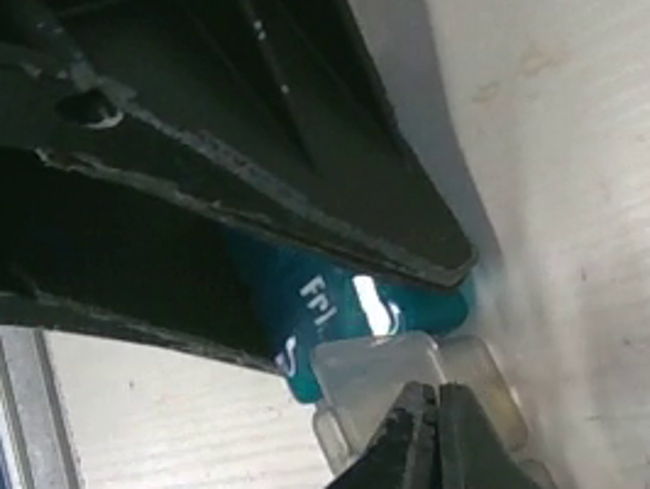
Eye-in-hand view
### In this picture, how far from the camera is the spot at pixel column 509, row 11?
18.8 centimeters

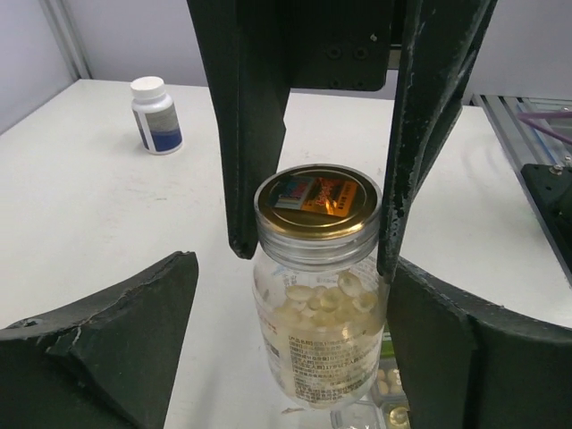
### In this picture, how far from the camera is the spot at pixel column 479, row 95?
59.3 centimeters

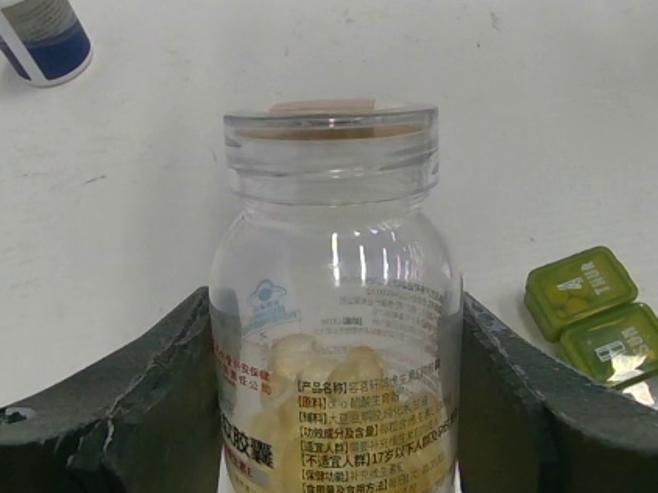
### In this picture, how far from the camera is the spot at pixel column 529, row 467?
7.7 centimeters

